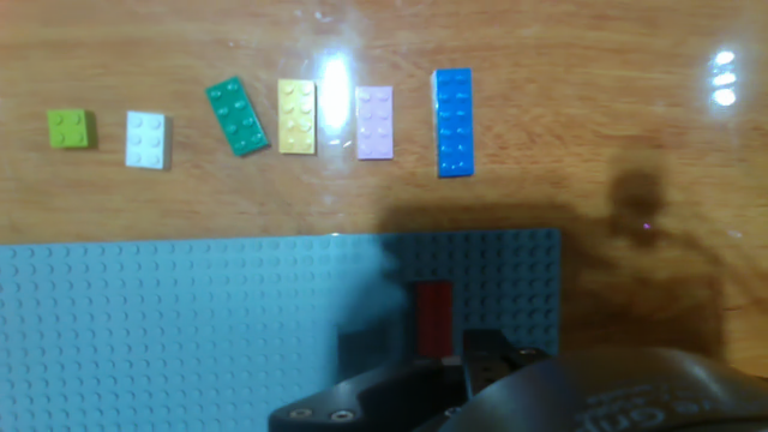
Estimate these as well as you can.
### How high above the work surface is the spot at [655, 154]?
Its height is 0.0 cm.

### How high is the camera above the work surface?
The camera is at 26.0 cm.

